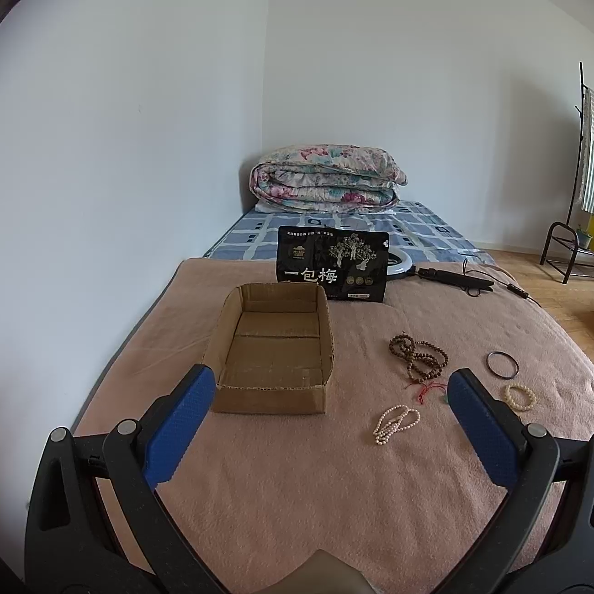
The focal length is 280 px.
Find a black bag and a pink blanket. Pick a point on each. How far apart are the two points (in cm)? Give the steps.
Black bag: at (348, 262), depth ≈ 59.2 cm
Pink blanket: at (259, 491), depth ≈ 24.9 cm
Offset in the image plane ≈ 30.6 cm
Depth offset = 59.2 − 24.9 = 34.3 cm
Distance = √(offset in the image plane² + depth offset²) = √(30.6² + 34.3²) = 46.0 cm
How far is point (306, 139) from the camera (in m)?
1.575
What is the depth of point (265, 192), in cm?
122.9
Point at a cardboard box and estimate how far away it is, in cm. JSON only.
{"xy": [270, 353], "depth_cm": 44.8}
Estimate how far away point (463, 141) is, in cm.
157.2
